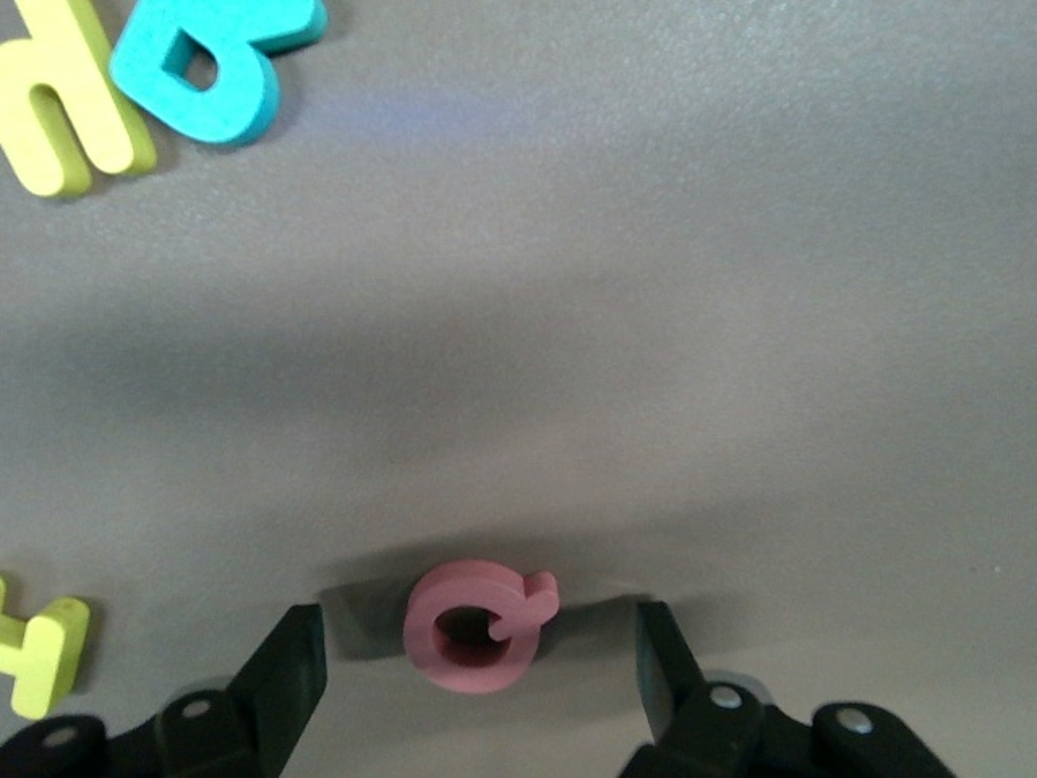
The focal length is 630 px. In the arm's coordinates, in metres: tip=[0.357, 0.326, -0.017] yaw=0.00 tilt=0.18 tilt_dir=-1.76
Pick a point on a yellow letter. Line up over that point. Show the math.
Yellow letter: pixel (55, 68)
Where the gripper would land: (480, 620)
Error right in the image ~ -0.070 m
Error up in the image ~ 0.128 m
Image right, in the arm's axes = (cos(yaw), sin(yaw)) = (cos(0.00), sin(0.00)) = (1.000, 0.000)
Image up, in the arm's axes = (-sin(yaw), cos(yaw)) = (0.000, 1.000)
Move = error right * image right + error up * image up = -0.070 * (1.000, 0.000) + 0.128 * (0.000, 1.000) = (-0.070, 0.128) m
New position = tip + move = (0.357, 0.326) + (-0.070, 0.128) = (0.287, 0.454) m
Distance to move = sqrt((-0.070)**2 + 0.128**2) = 0.146 m
Already lined up (within 0.02 m)? 0.146 >= 0.02, so no
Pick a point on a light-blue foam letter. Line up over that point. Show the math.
Light-blue foam letter: pixel (167, 31)
Where the gripper would land: (480, 620)
Error right in the image ~ -0.049 m
Error up in the image ~ 0.134 m
Image right, in the arm's axes = (cos(yaw), sin(yaw)) = (cos(0.00), sin(0.00)) = (1.000, 0.000)
Image up, in the arm's axes = (-sin(yaw), cos(yaw)) = (0.000, 1.000)
Move = error right * image right + error up * image up = -0.049 * (1.000, 0.000) + 0.134 * (0.000, 1.000) = (-0.049, 0.134) m
New position = tip + move = (0.357, 0.326) + (-0.049, 0.134) = (0.308, 0.460) m
Distance to move = sqrt((-0.049)**2 + 0.134**2) = 0.143 m
Already lined up (within 0.02 m)? 0.143 >= 0.02, so no
